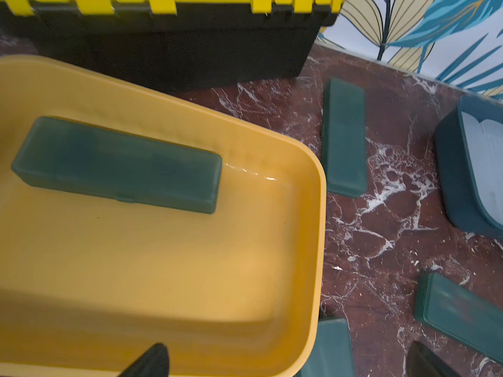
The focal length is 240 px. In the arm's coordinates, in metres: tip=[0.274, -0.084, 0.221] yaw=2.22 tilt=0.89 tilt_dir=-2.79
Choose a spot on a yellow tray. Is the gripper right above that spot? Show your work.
Yellow tray: pixel (76, 279)
Spot straight below the gripper: (225, 326)
Error right in the picture ≈ -0.152 m
Error up in the picture ≈ 0.043 m
Picture right, in the arm's axes = (cos(yaw), sin(yaw)) = (cos(2.22), sin(2.22)) = (-0.605, 0.797)
Picture up, in the arm's axes = (-sin(yaw), cos(yaw)) = (-0.797, -0.605)
Move = error right · picture right + error up · picture up = -0.152 · (-0.605, 0.797) + 0.043 · (-0.797, -0.605) = (0.058, -0.147) m
Target = tip + move = (0.274, -0.084) + (0.058, -0.147) = (0.332, -0.231) m
Length of the move = √(0.058² + (-0.147)²) = 0.158 m
Lined up (within 0.02 m)? 0.158 ≥ 0.02, so no
